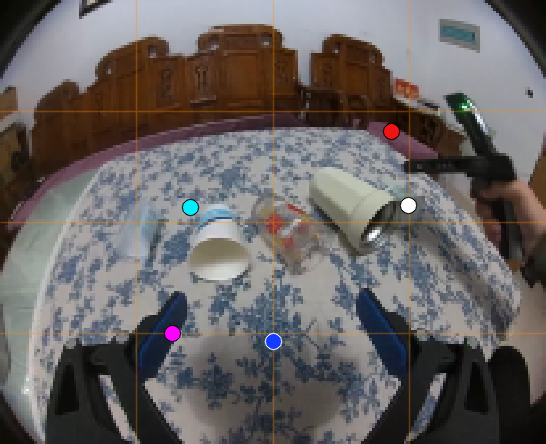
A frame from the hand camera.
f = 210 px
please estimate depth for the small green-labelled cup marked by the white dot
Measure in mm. 300 mm.
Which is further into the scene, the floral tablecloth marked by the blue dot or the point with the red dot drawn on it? The point with the red dot drawn on it.
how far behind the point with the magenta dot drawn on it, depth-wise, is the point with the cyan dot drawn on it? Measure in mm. 260 mm.
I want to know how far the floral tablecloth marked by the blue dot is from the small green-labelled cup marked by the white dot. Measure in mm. 297 mm.
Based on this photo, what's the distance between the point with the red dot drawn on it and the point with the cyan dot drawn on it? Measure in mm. 1293 mm.
